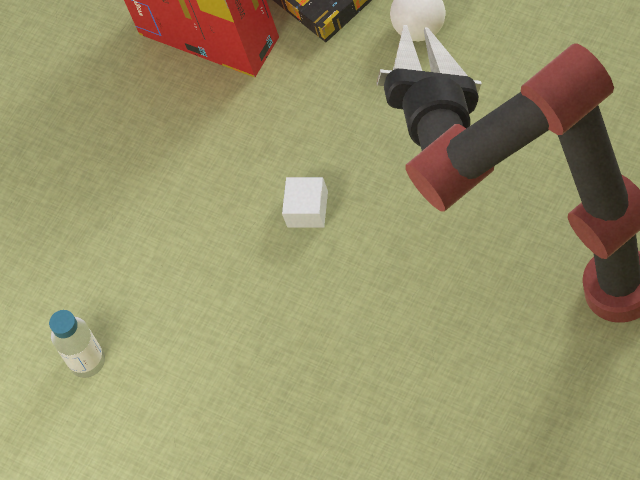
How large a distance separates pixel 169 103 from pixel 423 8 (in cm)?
33.9

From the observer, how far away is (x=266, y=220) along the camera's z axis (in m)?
2.749

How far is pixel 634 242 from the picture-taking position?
8.189 feet

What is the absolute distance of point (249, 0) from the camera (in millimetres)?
2749

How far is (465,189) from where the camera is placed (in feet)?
7.814

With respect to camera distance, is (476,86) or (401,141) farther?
(401,141)

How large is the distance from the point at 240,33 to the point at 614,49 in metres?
0.451

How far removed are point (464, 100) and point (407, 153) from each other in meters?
0.306

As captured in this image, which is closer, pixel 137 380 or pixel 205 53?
pixel 137 380

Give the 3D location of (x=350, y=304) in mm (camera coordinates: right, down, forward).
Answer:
(36, 75, 2678)

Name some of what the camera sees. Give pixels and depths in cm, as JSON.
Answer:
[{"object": "block", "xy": [305, 202], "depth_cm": 270.9}, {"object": "bottle", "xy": [76, 344], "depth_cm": 262.5}]

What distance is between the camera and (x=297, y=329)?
267.5cm

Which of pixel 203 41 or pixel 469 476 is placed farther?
pixel 203 41

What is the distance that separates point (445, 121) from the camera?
95.22 inches

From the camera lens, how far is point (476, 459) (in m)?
2.562

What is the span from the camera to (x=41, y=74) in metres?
2.902

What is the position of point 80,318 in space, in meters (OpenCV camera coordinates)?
(-0.275, 0.090, 2.644)

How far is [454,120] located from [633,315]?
0.341 m
